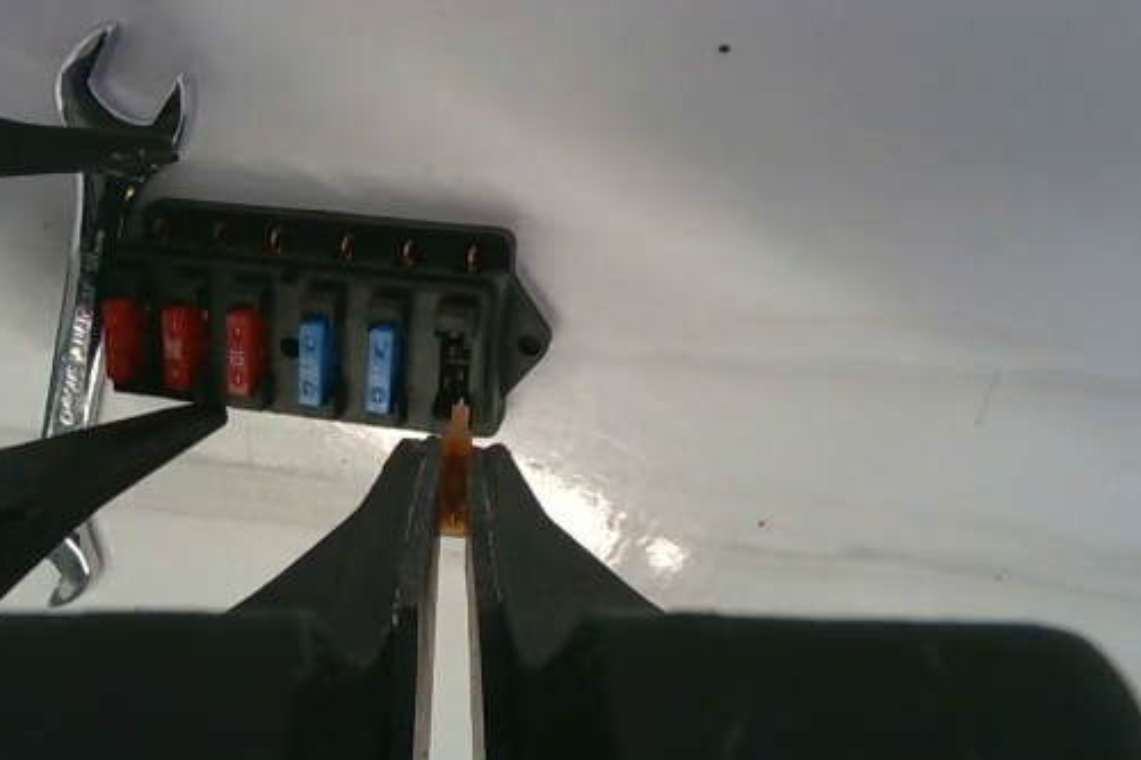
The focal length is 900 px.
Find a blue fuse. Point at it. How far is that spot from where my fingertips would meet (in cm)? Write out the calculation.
Where the fingertips would meet: at (435, 461), depth ≈ 14.9 cm
Blue fuse: at (384, 357), depth ≈ 19.9 cm
Ahead = object depth - fingertip depth = 19.9 - 14.9 = 5.0 cm
Right of the fingertips ≈ -1.3 cm
Down from the fingertips ≈ -1.7 cm
Straight-line distance = √(ahead² + right² + down²) = √(5.0² + (-1.3)² + (-1.7)²) = 5.4 cm
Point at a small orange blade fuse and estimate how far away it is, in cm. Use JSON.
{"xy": [466, 448], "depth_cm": 14.0}
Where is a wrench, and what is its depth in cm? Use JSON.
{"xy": [106, 197], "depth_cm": 22.7}
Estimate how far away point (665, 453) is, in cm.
22.7
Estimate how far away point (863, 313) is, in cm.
20.6
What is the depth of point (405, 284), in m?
0.200
